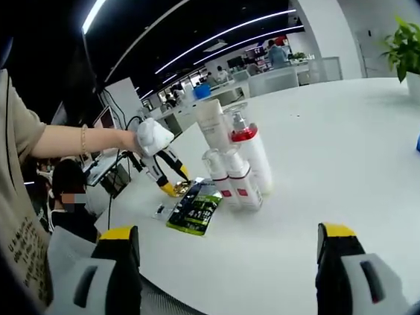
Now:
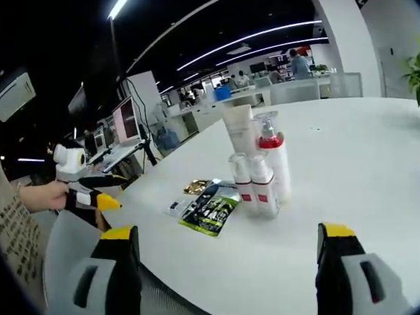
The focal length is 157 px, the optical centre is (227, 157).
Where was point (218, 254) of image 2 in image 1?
[206, 253]
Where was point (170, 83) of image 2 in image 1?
[150, 87]
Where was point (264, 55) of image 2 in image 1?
[241, 49]
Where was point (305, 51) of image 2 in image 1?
[282, 41]
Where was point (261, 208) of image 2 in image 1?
[242, 202]
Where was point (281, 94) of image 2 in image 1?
[260, 85]
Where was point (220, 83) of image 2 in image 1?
[199, 82]
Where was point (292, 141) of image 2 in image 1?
[270, 131]
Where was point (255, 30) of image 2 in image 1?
[230, 25]
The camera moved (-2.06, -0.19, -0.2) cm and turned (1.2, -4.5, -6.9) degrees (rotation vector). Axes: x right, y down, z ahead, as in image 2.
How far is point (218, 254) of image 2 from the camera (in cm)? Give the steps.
In image 1: (206, 253)
Lens distortion: too large to triangulate
Depth ≈ 21.8 cm
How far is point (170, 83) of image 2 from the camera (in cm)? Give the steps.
In image 1: (150, 87)
Lens distortion: too large to triangulate
Depth ≈ 480.3 cm
